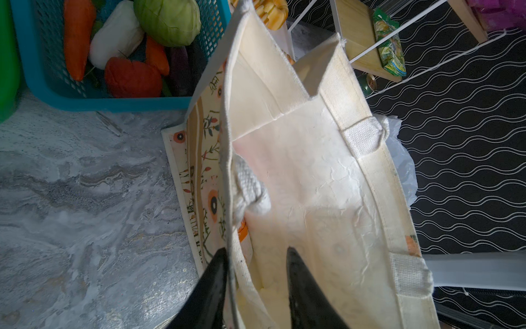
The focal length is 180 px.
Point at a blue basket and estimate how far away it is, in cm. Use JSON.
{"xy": [41, 11], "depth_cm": 21.0}
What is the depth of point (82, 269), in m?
0.256
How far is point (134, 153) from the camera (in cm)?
31.1
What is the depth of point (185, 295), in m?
0.315
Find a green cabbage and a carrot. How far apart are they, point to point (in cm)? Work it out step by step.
Green cabbage: pixel (168, 18), depth: about 27.4 cm
Carrot: pixel (79, 22), depth: about 25.8 cm
Offset across the image: about 12.0 cm
Depth offset = 27.4 - 25.8 = 1.6 cm
Straight-line distance = sqrt(offset across the image^2 + depth offset^2) = sqrt(12.0^2 + 1.6^2) = 12.1 cm
